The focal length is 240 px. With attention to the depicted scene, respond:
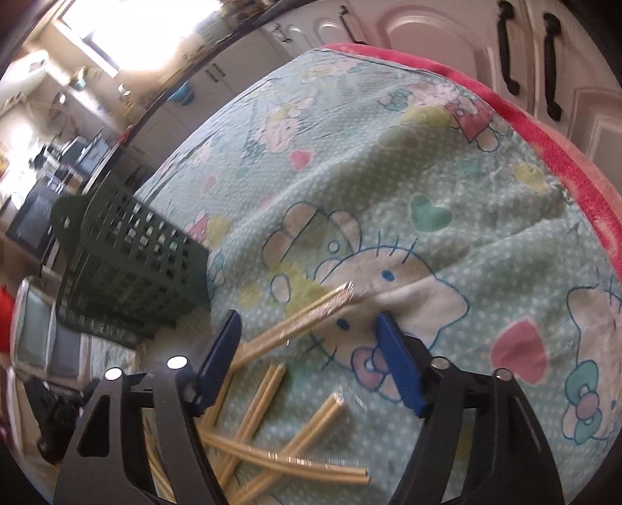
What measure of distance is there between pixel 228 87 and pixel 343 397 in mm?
1729

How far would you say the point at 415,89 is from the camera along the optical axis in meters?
0.169

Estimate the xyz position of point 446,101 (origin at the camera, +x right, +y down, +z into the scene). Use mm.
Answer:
(110, -124, 137)

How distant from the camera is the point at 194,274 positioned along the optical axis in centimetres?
18.8

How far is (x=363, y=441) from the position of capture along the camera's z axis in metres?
0.088

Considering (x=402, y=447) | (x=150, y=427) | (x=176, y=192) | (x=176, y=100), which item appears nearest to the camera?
(x=402, y=447)

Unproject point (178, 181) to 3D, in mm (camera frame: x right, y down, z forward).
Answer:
(-227, -129, 358)

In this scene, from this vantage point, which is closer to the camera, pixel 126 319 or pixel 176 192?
pixel 126 319

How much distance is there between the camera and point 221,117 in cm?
41.8

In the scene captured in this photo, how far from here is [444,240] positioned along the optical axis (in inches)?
4.51

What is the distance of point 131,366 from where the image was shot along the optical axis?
21.7cm

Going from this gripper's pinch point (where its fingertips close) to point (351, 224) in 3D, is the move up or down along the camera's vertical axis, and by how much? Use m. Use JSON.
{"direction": "up", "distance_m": 0.056}

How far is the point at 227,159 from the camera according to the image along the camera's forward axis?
0.945 feet

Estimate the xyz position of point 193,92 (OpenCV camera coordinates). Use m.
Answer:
(-0.759, -1.076, 1.165)

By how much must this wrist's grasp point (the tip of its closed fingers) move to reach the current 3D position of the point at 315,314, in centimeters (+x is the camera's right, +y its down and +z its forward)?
(0.2, -0.4, 0.0)

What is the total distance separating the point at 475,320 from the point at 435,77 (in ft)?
0.733

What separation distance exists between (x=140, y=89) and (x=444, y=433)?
7.827 ft

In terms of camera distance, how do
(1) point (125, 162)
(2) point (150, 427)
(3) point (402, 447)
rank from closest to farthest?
(3) point (402, 447), (2) point (150, 427), (1) point (125, 162)

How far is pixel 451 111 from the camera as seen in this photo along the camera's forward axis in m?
0.132

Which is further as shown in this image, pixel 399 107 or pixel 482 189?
pixel 399 107

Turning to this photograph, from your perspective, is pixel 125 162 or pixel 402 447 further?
pixel 125 162

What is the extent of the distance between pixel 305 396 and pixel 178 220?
0.905 ft

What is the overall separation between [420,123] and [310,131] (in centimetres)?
11.5

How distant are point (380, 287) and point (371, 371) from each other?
0.147 ft

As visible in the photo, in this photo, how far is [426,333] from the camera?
3.94 inches

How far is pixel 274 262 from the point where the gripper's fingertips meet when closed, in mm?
55

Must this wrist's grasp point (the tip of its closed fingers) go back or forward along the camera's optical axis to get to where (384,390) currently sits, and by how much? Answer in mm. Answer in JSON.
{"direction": "back", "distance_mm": 32}
